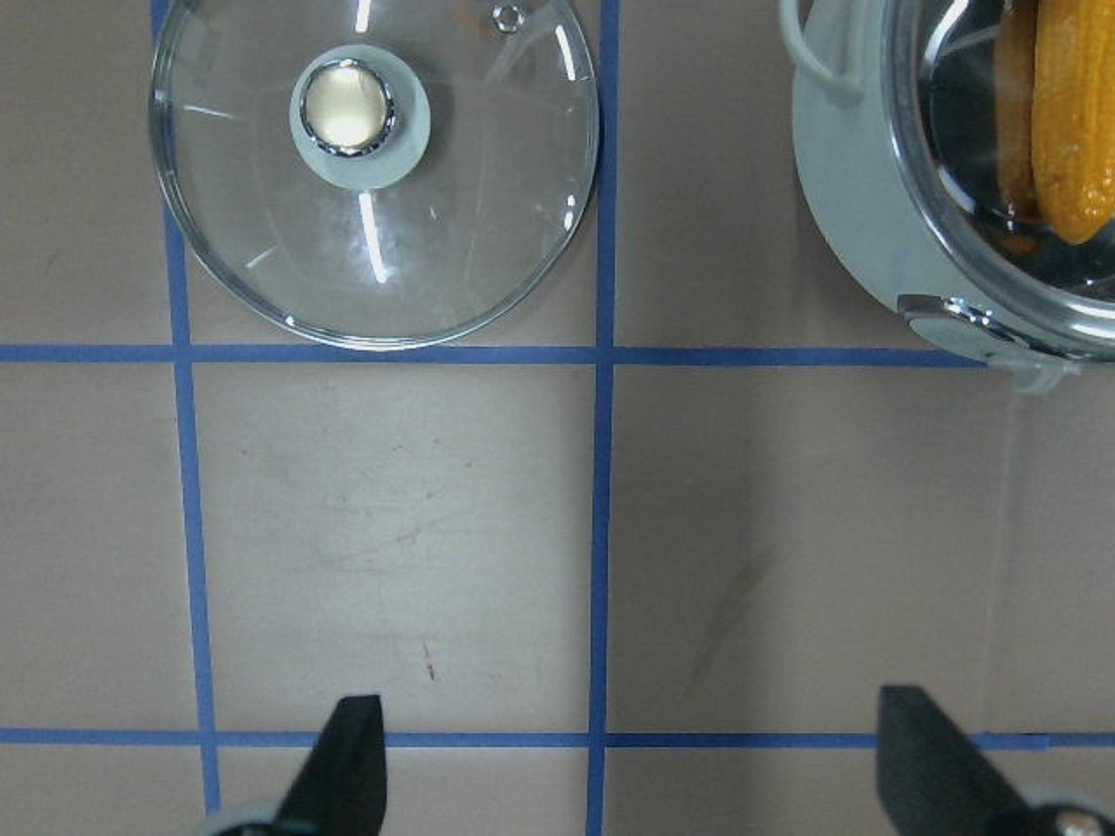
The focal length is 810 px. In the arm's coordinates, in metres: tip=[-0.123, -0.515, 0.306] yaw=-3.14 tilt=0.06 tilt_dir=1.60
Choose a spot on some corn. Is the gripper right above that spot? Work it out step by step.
Corn: pixel (1074, 51)
Going straight down, the gripper lands at: (583, 433)
Error right in the picture ~ 0.219 m
Error up in the picture ~ 0.188 m
Picture right, in the arm's axes = (cos(yaw), sin(yaw)) = (cos(-3.14), sin(-3.14)) = (-1.000, -0.002)
Picture up, in the arm's axes = (-sin(yaw), cos(yaw)) = (0.002, -1.000)
Move = error right * picture right + error up * picture up = 0.219 * (-1.000, -0.002) + 0.188 * (0.002, -1.000) = (-0.219, -0.188) m
Goal = tip + move = (-0.123, -0.515) + (-0.219, -0.188) = (-0.342, -0.703) m
Length of the move = sqrt((-0.219)**2 + (-0.188)**2) = 0.289 m
Lined up (within 0.02 m)? 0.289 >= 0.02, so no
